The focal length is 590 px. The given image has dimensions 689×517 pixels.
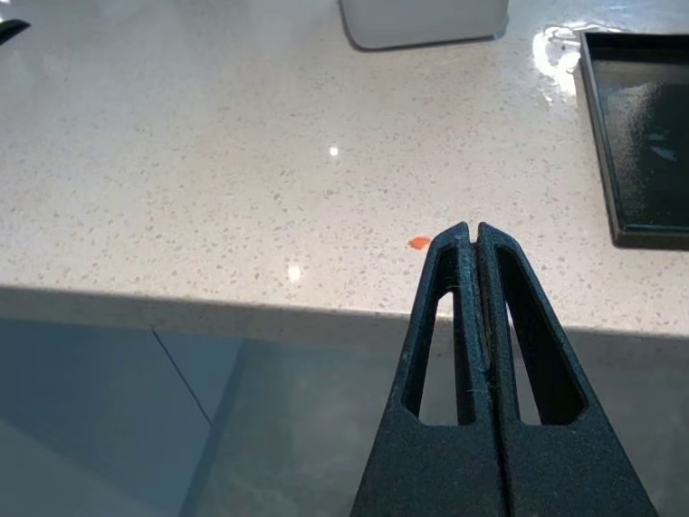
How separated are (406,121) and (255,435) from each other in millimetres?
878

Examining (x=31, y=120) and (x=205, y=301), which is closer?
(x=205, y=301)

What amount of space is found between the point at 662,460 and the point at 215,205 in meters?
1.009

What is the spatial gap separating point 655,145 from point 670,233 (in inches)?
4.05

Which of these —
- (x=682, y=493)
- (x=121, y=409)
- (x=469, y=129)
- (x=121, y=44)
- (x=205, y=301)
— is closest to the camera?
(x=205, y=301)

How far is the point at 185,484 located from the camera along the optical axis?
0.964 m

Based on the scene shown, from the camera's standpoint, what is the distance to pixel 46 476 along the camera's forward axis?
661 millimetres

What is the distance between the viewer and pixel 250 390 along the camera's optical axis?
1.240 meters

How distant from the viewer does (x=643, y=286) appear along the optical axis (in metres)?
0.323

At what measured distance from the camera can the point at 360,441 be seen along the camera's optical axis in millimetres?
1132

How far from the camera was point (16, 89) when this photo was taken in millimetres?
531

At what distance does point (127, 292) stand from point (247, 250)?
0.073 m

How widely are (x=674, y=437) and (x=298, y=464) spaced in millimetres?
725

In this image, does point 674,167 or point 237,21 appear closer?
point 674,167

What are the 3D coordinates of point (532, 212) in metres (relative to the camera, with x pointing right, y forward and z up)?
(0.123, 0.373, 0.030)

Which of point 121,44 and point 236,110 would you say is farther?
point 121,44

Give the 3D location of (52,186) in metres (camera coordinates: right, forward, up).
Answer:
(-0.201, 0.438, 0.049)

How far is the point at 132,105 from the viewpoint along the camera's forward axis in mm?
498

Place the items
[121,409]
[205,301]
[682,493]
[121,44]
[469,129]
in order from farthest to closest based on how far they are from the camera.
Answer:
[682,493], [121,409], [121,44], [469,129], [205,301]

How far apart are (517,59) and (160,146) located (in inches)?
11.84

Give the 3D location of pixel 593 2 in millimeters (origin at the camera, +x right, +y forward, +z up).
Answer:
(248, 566, 256)

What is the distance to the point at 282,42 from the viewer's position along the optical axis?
548 millimetres

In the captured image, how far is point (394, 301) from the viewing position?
1.101ft
